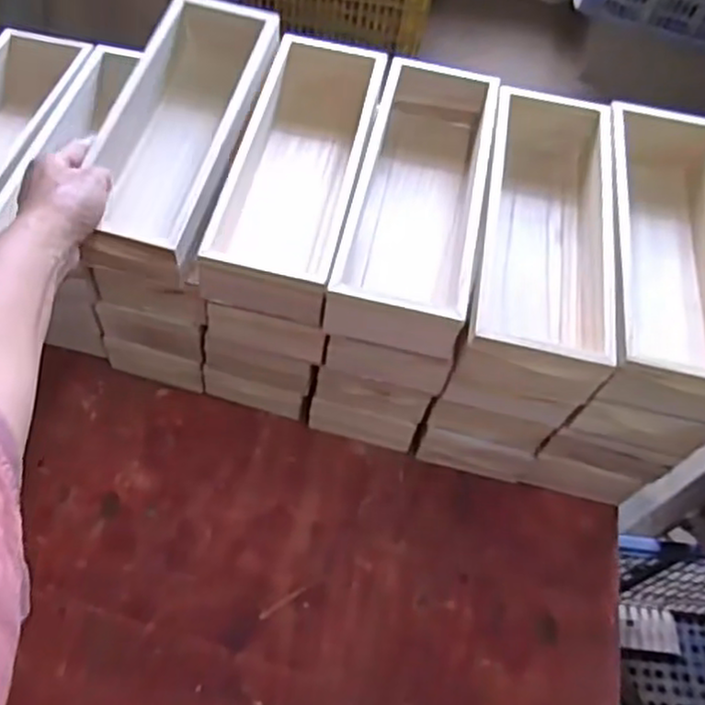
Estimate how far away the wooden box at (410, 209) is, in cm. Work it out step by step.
Edges: (447, 67), (385, 347)
Real size: about 24.9 cm
Apparent size = sqrt((447 - 385)^2 + (347 - 67)^2) = 287 px
Focal length: about 720 px
Distance from the camera = focal length * real size / apparent size = 720 * 24.9 / 287 = 62.5 cm
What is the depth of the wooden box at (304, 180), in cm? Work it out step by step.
Edges: (323, 40), (253, 312)
Real size: about 25.0 cm
Apparent size = sqrt((323 - 253)^2 + (312 - 40)^2) = 281 px
Distance from the camera = focal length * real size / apparent size = 720 * 25.0 / 281 = 64.1 cm
